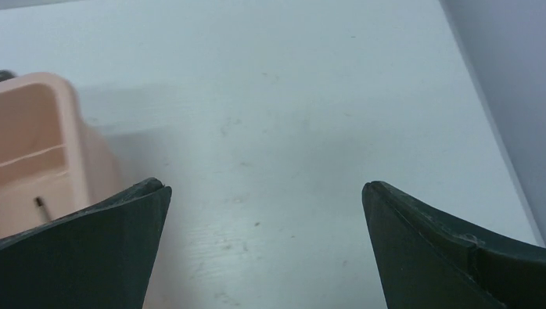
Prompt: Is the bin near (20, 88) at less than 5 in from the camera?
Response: no

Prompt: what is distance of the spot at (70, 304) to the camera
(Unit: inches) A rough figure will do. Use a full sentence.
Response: The camera sees the spot at (70, 304) at a depth of 3 in.

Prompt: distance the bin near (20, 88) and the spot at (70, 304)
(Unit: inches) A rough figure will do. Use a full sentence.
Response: The distance of the bin near (20, 88) from the spot at (70, 304) is about 11 in.

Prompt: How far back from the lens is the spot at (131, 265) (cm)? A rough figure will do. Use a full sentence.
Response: The spot at (131, 265) is at a depth of 11 cm.

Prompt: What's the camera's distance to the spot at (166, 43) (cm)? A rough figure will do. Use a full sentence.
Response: The distance between the lens and the spot at (166, 43) is 47 cm.

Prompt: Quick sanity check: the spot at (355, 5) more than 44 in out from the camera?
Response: no

